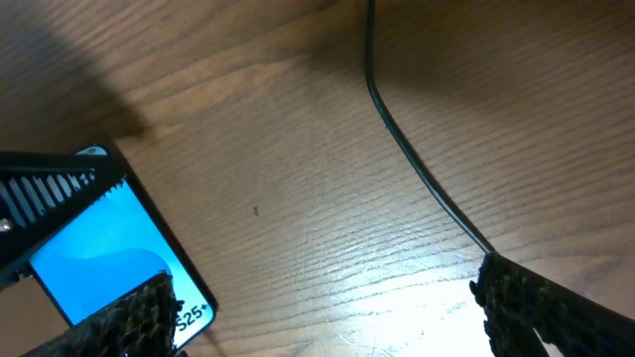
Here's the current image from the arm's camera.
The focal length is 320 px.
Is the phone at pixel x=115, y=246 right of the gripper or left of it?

left

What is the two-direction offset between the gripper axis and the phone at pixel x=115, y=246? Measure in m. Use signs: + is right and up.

-0.150, -0.076

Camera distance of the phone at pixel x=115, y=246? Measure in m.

0.240

